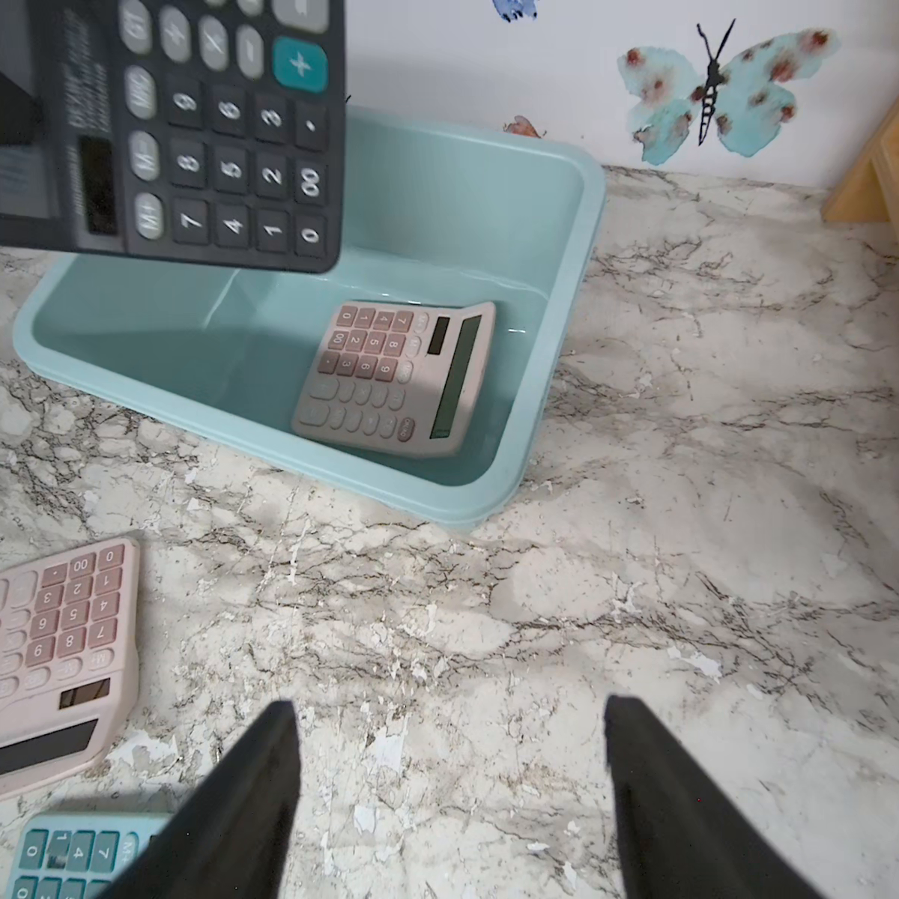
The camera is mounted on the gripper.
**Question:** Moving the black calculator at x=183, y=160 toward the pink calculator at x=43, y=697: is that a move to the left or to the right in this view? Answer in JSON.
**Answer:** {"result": "left"}

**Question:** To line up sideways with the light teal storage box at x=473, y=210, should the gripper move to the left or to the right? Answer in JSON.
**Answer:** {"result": "right"}

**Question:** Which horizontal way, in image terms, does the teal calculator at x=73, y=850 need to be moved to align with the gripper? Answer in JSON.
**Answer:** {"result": "right"}

